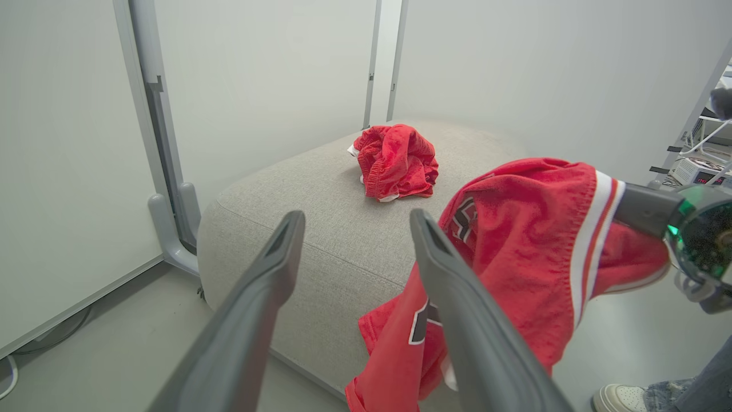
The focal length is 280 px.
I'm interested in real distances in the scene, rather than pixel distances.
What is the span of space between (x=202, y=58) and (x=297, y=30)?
0.366m

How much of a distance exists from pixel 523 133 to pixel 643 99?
15.92 inches

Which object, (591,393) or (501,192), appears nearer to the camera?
(501,192)

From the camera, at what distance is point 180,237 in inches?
29.73

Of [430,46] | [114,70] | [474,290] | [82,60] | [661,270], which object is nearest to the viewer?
[474,290]

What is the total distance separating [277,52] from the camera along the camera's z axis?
0.860 metres

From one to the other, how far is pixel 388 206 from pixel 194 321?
0.546 meters

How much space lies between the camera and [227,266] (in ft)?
1.472

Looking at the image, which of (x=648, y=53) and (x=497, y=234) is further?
(x=648, y=53)

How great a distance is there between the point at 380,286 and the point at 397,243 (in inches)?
2.50

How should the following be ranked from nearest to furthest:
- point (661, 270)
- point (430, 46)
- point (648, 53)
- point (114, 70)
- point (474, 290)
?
1. point (474, 290)
2. point (661, 270)
3. point (114, 70)
4. point (648, 53)
5. point (430, 46)

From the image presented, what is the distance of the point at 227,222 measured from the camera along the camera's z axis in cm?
44.6

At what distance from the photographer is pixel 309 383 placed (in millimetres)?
542

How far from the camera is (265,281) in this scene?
0.238ft

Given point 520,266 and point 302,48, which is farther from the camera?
point 302,48

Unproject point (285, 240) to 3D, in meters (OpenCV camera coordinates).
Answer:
(-0.025, 0.013, 0.087)

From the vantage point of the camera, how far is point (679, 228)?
145mm

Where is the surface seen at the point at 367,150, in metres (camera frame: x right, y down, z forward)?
(0.002, -0.076, 0.452)

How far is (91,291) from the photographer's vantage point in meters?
0.570

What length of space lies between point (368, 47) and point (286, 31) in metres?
0.589

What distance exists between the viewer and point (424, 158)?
512 mm

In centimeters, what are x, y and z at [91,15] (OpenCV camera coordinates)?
(-48.2, -32.0, 45.7)

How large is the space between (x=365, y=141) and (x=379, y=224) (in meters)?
0.149
